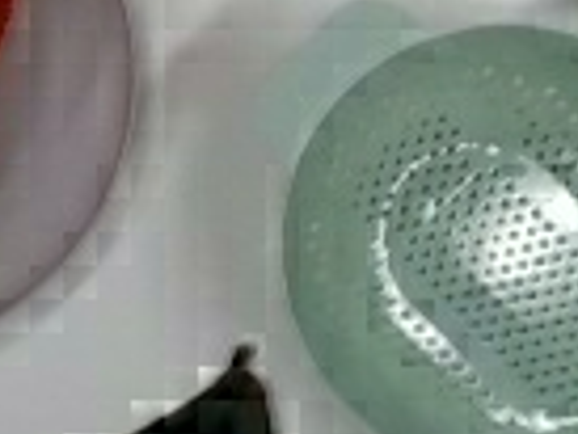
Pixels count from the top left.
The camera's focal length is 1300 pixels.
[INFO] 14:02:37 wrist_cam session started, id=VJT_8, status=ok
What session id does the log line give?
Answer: VJT_8
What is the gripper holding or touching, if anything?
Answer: It doesn't appear to be holding or touching anything in view.
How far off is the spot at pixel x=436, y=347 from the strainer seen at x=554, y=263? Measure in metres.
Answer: 0.060
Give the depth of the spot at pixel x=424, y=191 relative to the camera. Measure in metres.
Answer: 0.543
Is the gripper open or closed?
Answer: It's not possible to tell, because only one dark tip shows at the bottom edge.
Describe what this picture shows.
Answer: A green strainer full of small holes sits on a white surface, with part of a pale, round-edged object at the left and a dark tip poking in at the bottom.
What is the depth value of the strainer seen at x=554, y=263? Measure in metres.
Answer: 0.546
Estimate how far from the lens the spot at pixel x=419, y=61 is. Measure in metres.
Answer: 0.531
